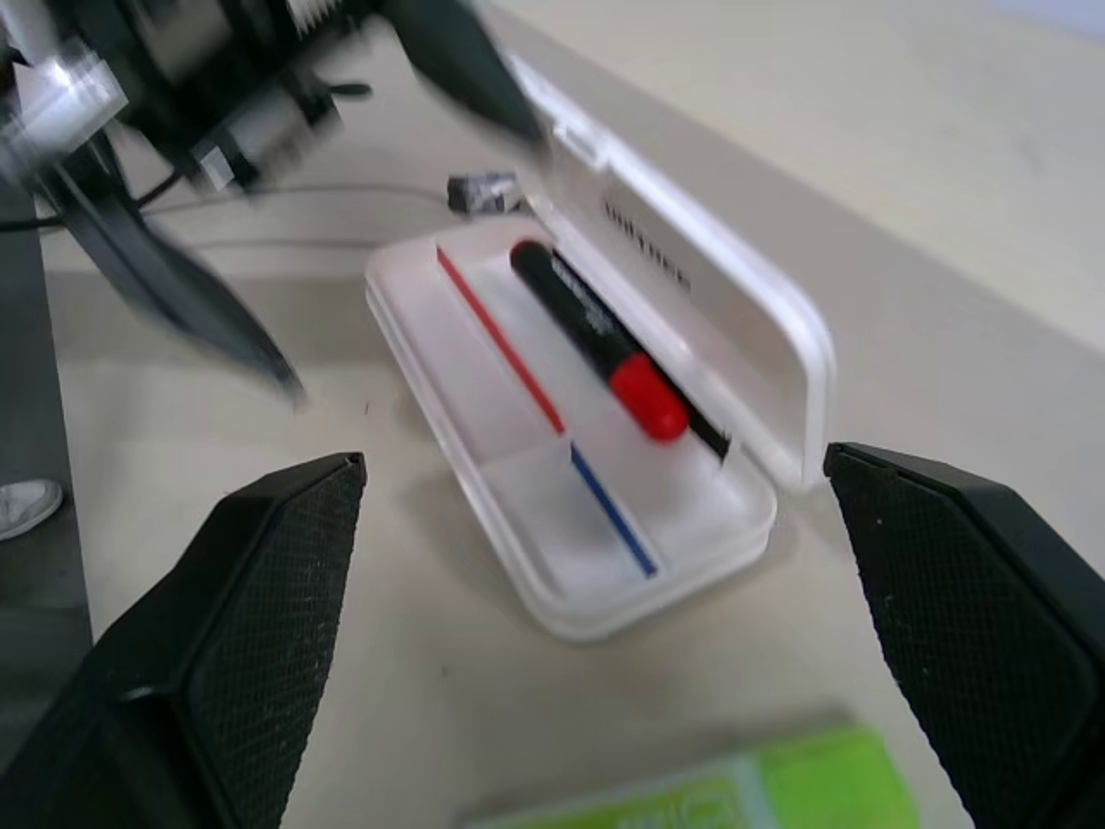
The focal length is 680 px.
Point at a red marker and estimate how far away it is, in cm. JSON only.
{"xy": [610, 349], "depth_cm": 25.5}
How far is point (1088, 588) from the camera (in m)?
0.061
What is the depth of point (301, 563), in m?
0.078
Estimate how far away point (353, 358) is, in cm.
27.4
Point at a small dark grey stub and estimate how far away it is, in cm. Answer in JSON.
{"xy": [484, 189], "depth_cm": 34.0}
